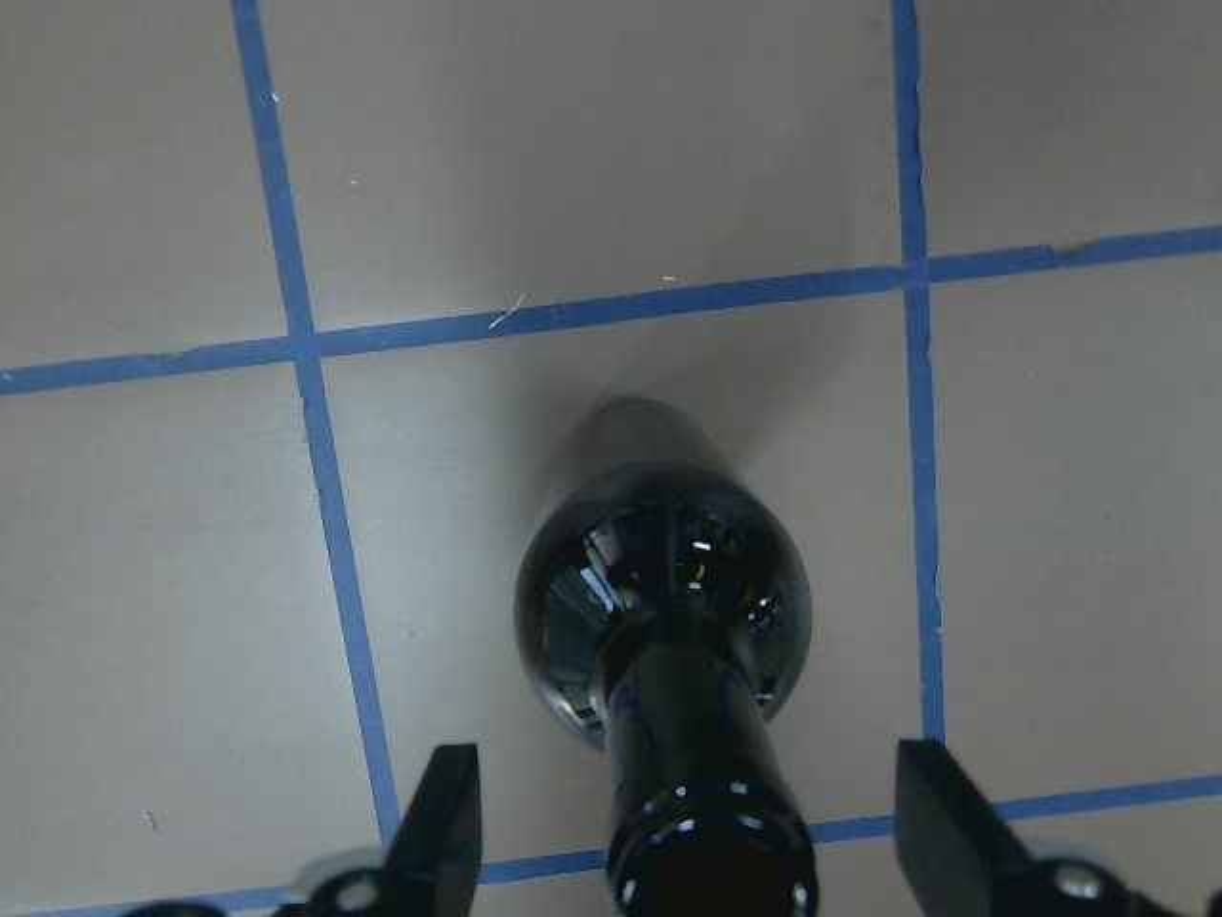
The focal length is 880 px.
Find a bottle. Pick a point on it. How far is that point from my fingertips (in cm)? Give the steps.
Where the fingertips would meet: at (684, 779), depth ~ 16.0 cm
Bottle: at (663, 610), depth ~ 18.5 cm
Ahead = object depth - fingertip depth = 18.5 - 16.0 = 2.5 cm
Right of the fingertips ~ -0.3 cm
Down from the fingertips ~ -2.6 cm
Distance = sqrt(ahead**2 + right**2 + down**2) = sqrt(2.5**2 + (-0.3)**2 + (-2.6)**2) = 3.6 cm
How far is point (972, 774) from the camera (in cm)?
38.8
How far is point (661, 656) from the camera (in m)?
0.16
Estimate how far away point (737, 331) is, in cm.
34.7
